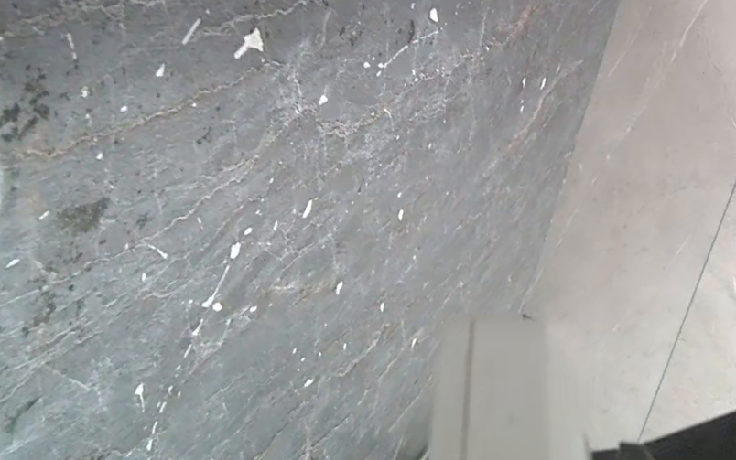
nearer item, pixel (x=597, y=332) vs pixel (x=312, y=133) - pixel (x=312, y=133)
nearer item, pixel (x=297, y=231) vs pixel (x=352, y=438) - pixel (x=297, y=231)
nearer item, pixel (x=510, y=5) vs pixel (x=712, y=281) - pixel (x=510, y=5)
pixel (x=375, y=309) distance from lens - 37 cm
